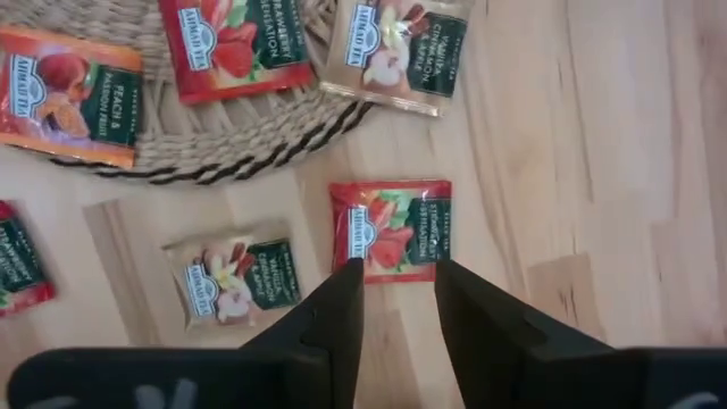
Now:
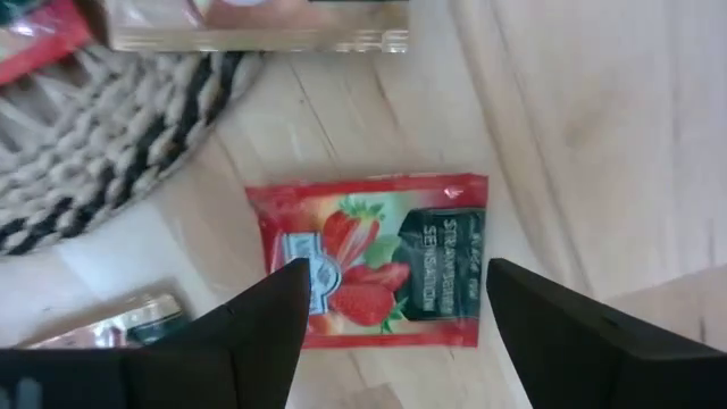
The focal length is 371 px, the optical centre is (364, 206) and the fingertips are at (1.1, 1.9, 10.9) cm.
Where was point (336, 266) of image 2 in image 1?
[374, 228]
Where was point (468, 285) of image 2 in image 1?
[443, 243]
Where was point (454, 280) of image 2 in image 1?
[436, 239]
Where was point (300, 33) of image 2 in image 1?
[404, 101]
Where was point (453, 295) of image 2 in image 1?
[435, 248]
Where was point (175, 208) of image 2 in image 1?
[305, 175]
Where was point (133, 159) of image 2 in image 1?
[298, 142]
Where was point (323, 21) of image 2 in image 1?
[415, 98]
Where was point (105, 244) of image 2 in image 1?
[257, 188]
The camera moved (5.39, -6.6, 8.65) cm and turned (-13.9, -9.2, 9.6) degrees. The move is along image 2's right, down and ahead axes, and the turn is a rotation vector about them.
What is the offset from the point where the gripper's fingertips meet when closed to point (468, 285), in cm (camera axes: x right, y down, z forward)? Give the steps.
Match in image 1: (443, 243)
Lens distortion: small
Without the rotation = (443, 243) rotated by (13.9, 9.2, -9.6) degrees = (507, 132)
Parallax in y = 132 - 285 = -153 px
Pixels from centre = 132 - 206 = -74 px
Depth = (focal length * move down - pixels from centre * move ahead) / parallax = (371 * (-6.6) - (-74) * 8.65) / (-153) = (-2448.6 - (-640.1)) / (-153) = -1808.5 / (-153) = 11.8 cm
Right of the camera = (x - centre x) * depth / focal length = (468 - 364) * 11.8 / 371 = 3.3 cm
Down from the camera = (y - centre y) * depth / focal length = (285 - 206) * 11.8 / 371 = 2.5 cm
Offset = (right, down, depth) - fingertips = (3.3, 2.5, 11.8) - (1.1, 1.9, 10.9) = (2.2, 0.6, 0.9) cm
Between the fingers? maybe
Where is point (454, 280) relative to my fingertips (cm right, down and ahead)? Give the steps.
Match in image 1: (436, 239)
Lens distortion: small
Without the rotation = (436, 239) rotated by (13.9, 9.2, -9.6) degrees = (499, 130)
Parallax in y = 130 - 280 = -150 px
Pixels from centre = 130 - 206 = -76 px
Depth = (focal length * move down - pixels from centre * move ahead) / parallax = (371 * (-6.6) - (-76) * 8.65) / (-150) = (-2448.6 - (-657.4)) / (-150) = -1791.2 / (-150) = 11.9 cm
Right of the camera = (x - centre x) * depth / focal length = (454 - 364) * 11.9 / 371 = 2.9 cm
Down from the camera = (y - centre y) * depth / focal length = (280 - 206) * 11.9 / 371 = 2.4 cm
Offset = (right, down, depth) - fingertips = (2.9, 2.4, 11.9) - (1.1, 1.9, 10.9) = (1.8, 0.5, 1.0) cm
Between the fingers? maybe
